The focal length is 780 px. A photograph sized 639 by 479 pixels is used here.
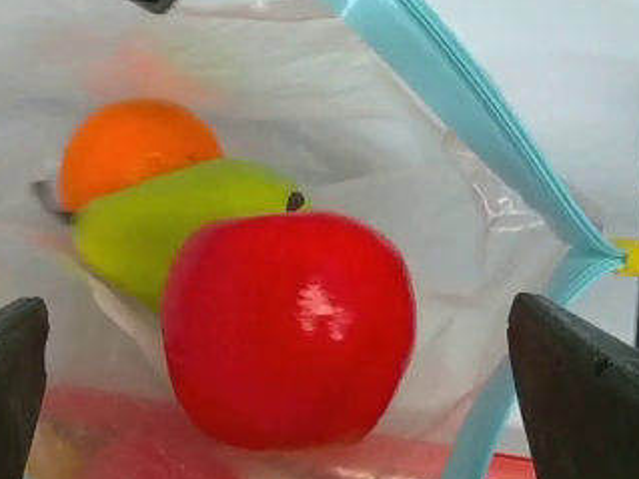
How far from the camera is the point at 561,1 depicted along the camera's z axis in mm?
421

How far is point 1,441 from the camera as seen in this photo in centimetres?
12.1

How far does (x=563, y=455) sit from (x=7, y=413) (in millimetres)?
89

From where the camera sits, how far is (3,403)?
12.2 centimetres

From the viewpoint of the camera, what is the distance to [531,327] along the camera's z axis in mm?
138

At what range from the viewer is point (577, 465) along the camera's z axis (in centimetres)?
11.7

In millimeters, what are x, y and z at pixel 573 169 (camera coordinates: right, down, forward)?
(131, -37, 406)

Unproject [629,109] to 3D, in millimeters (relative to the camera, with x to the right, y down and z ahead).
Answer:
(163, -69, 414)

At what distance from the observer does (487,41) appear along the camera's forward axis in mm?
414

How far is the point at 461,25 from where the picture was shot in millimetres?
415

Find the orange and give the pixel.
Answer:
(135, 147)

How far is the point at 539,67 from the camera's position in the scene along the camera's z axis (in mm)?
414
